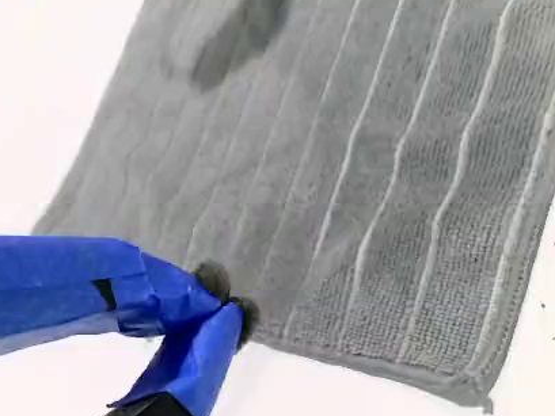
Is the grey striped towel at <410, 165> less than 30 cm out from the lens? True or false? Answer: True
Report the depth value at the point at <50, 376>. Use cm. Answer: Around 30.4 cm
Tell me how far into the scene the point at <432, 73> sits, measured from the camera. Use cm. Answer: Around 22.3 cm
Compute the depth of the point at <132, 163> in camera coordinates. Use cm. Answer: Around 33.0 cm
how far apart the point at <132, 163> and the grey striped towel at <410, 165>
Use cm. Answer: Around 17.0 cm
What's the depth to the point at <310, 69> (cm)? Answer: Around 26.6 cm
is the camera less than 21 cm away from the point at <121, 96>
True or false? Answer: False
